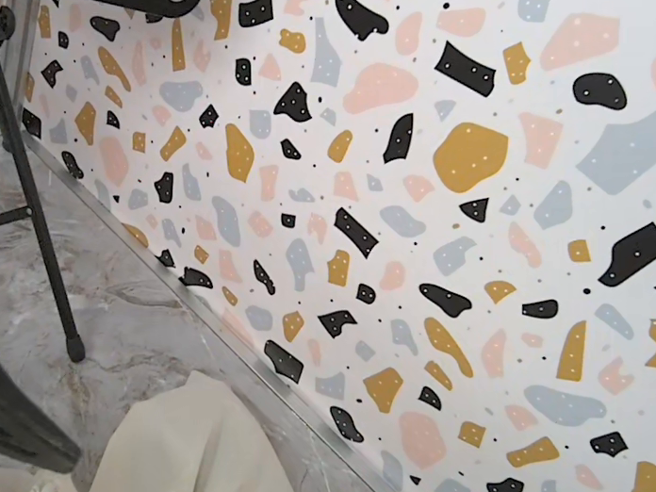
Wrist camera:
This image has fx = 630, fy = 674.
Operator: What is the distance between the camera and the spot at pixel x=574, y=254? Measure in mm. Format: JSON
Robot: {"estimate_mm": 581}
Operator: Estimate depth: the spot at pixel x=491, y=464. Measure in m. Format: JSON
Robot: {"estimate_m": 0.673}
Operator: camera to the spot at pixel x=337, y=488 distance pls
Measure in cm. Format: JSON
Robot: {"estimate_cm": 68.4}
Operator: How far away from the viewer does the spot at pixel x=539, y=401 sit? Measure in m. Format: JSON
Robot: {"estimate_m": 0.632}
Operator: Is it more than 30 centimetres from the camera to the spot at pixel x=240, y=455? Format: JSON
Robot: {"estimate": true}
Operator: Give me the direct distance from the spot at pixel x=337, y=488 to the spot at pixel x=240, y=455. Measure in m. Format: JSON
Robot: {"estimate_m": 0.179}
